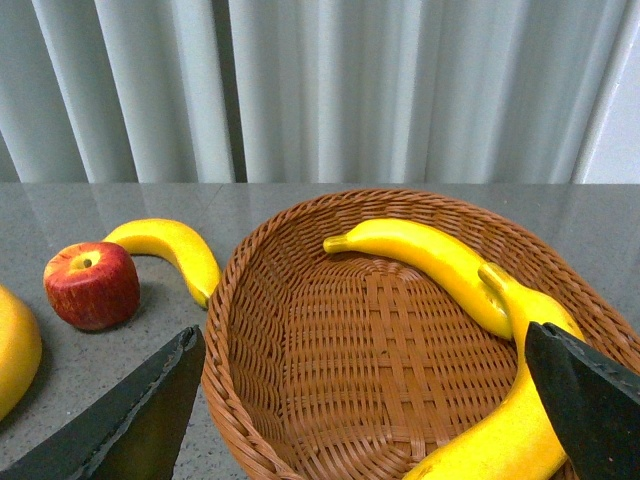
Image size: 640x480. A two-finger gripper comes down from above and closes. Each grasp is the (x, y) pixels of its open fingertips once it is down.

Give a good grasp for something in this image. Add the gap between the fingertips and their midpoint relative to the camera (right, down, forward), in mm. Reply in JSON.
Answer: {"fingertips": [[34, 305], [149, 272]], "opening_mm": 89, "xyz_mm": [-191, 37, 336]}

